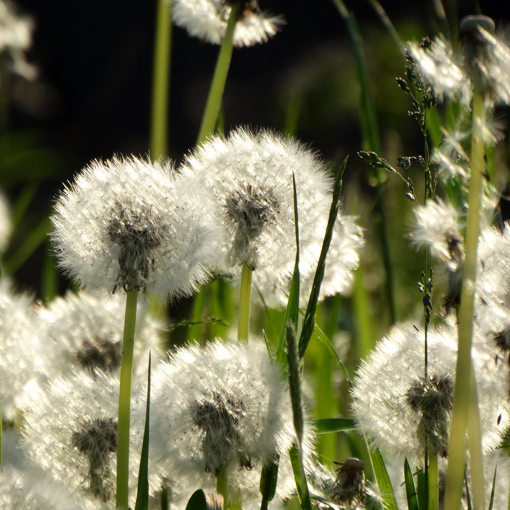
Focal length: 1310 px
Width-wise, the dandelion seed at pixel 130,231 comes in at 4 cm.
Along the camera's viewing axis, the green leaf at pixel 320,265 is 31 cm out.
